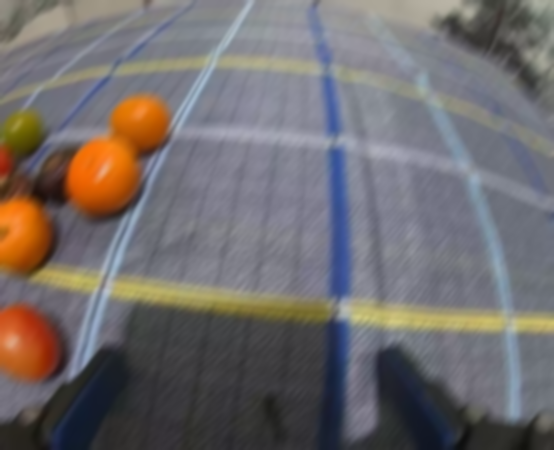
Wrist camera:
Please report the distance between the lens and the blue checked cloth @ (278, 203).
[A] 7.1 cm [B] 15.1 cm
B
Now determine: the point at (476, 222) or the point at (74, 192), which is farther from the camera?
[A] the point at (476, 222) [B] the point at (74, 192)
A
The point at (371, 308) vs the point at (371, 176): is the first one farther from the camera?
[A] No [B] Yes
A
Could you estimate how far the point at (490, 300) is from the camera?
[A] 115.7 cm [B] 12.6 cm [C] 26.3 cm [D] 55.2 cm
B
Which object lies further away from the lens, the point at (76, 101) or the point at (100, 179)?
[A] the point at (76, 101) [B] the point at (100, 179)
A
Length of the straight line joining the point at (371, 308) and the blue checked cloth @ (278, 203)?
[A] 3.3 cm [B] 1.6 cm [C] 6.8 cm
C
